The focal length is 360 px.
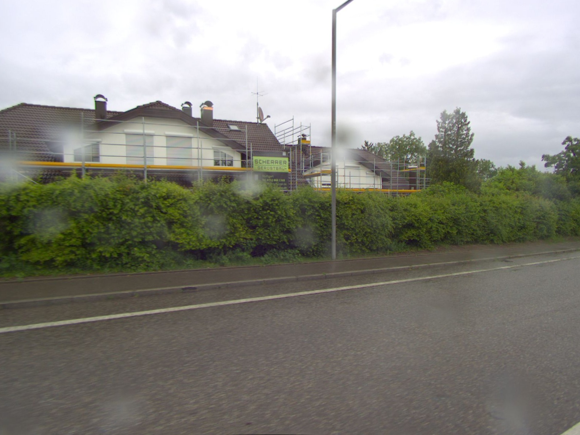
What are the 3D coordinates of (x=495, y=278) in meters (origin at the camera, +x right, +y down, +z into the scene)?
(5.65, 1.61, 10.16)

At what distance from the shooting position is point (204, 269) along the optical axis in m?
9.37

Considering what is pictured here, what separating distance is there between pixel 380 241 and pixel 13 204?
1187cm

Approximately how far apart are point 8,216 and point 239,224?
228 inches

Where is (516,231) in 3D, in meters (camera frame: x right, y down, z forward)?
(13.43, 0.82, 21.90)

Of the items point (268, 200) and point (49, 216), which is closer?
point (49, 216)

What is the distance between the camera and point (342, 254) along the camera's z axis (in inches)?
515

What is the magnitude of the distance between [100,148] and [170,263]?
11.1 metres

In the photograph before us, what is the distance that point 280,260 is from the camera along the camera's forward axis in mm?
11261

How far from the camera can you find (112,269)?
331 inches

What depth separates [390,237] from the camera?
15577 mm

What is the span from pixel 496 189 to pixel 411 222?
11.8 meters

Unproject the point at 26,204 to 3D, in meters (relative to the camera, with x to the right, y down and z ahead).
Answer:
(-5.67, -0.26, 7.39)

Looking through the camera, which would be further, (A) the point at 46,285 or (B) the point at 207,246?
(B) the point at 207,246

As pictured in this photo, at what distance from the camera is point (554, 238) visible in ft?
82.5

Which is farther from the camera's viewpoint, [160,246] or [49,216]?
[160,246]

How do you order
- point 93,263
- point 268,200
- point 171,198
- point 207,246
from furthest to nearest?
point 268,200 → point 207,246 → point 171,198 → point 93,263

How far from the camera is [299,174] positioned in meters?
21.8

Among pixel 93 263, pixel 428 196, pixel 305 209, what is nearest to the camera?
pixel 93 263

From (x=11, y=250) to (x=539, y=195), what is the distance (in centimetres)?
3098

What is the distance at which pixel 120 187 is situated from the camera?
28.5 feet

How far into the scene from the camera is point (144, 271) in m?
8.67

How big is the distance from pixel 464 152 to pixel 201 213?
1732 cm
